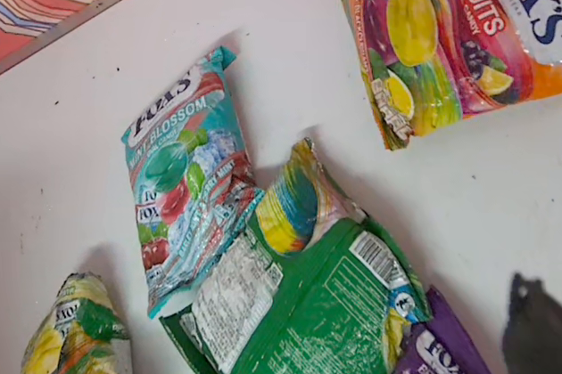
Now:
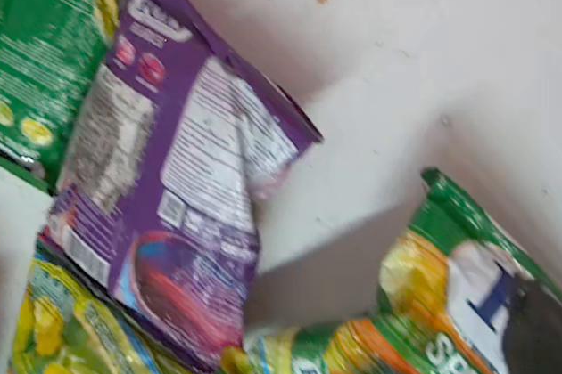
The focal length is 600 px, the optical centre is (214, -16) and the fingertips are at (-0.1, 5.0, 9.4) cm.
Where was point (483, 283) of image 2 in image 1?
out of view
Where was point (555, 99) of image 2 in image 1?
out of view
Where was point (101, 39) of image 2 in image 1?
[382, 364]
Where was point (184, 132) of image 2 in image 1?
out of view
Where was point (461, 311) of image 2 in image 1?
out of view
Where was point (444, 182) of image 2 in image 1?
out of view
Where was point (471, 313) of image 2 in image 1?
out of view
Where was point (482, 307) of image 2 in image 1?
out of view
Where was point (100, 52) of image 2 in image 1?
out of view
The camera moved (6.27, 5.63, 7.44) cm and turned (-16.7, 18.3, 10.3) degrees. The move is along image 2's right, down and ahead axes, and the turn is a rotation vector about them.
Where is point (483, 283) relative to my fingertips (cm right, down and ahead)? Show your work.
Same point in image 1: out of view, so can't triangulate
Depth ≈ 22.1 cm
Right of the camera ≈ 10.0 cm
Down from the camera ≈ 10.3 cm
From the fingertips = (right, down, depth) − fingertips = (10.0, 10.3, 22.1) − (-0.1, 5.0, 9.4) = (10.1, 5.3, 12.7) cm
Between the fingers? no
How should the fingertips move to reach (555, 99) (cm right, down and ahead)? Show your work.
Same point in image 1: out of view, so can't triangulate
Depth ≈ 25.2 cm
Right of the camera ≈ 14.4 cm
Down from the camera ≈ 4.5 cm
From the fingertips = (right, down, depth) − fingertips = (14.4, 4.5, 25.2) − (-0.1, 5.0, 9.4) = (14.5, -0.5, 15.8) cm
Between the fingers? no
